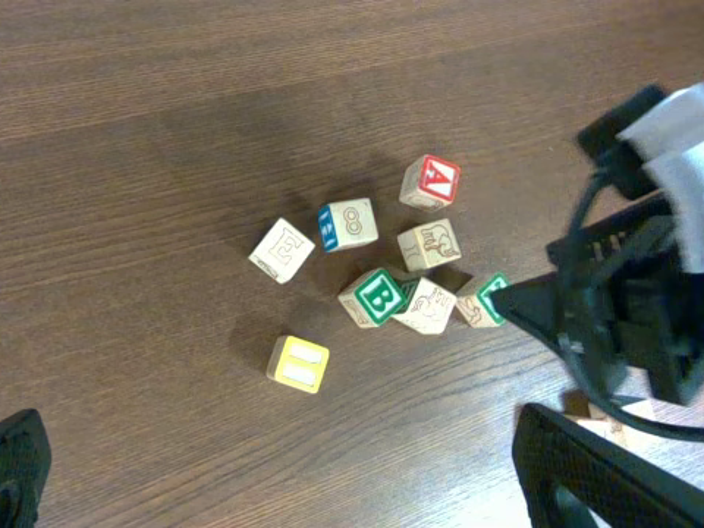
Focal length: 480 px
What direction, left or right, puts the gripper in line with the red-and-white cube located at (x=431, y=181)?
right

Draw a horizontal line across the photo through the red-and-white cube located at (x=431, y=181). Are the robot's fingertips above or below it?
below

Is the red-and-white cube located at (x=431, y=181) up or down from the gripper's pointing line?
down

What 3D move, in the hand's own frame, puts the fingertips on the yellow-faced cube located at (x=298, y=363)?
0.9 centimetres right, 11.9 centimetres down and 17.7 centimetres forward

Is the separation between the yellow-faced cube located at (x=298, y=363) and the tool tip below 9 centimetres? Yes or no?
no

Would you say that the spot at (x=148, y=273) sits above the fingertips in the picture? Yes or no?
yes

